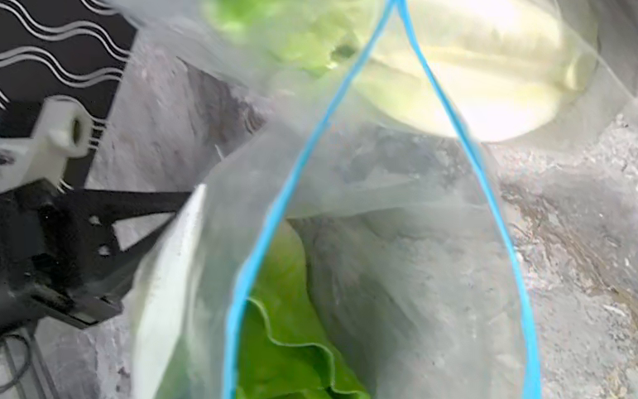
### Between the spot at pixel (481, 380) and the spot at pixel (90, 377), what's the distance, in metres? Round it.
0.44m

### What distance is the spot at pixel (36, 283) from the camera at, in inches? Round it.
15in

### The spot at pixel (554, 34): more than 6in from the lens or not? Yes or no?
yes

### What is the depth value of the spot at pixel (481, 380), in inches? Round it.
11in

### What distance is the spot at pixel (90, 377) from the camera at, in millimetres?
602mm

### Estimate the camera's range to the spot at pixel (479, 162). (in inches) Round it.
10in

